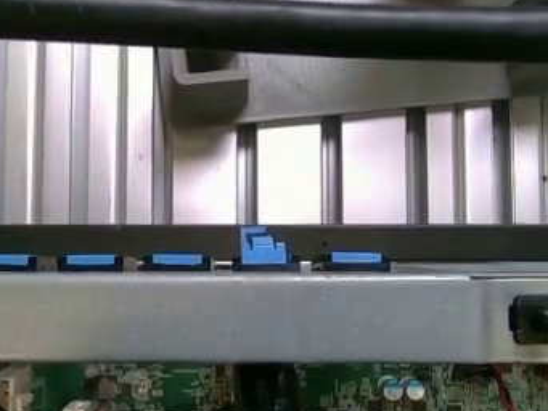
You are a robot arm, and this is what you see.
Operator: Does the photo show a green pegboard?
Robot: no
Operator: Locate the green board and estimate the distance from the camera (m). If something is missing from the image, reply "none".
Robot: (x=426, y=397), 0.27 m
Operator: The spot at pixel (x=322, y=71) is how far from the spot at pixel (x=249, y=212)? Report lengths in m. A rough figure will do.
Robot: 0.07 m
